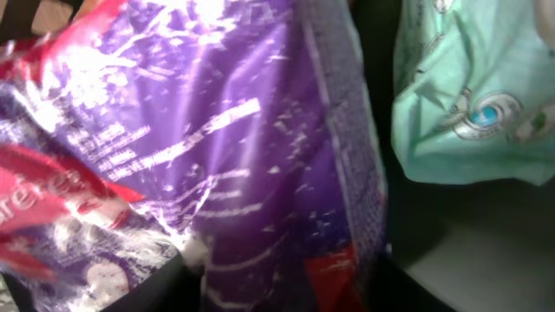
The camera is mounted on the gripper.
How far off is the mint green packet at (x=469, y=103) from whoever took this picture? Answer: 7.0 centimetres
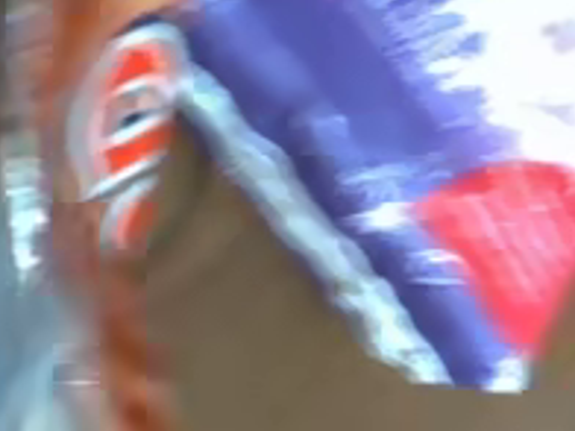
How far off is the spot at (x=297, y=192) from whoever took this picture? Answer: 19.4 centimetres
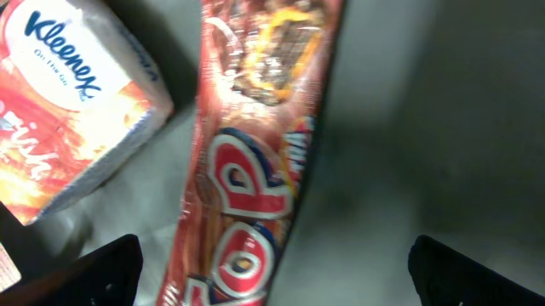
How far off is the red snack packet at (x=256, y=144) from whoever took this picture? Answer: 9.1 centimetres
